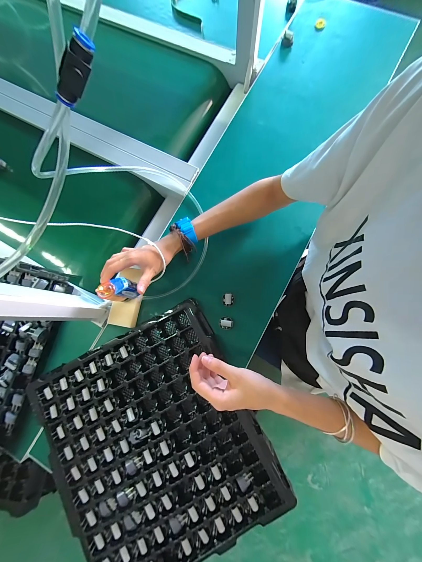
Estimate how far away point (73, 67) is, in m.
0.152
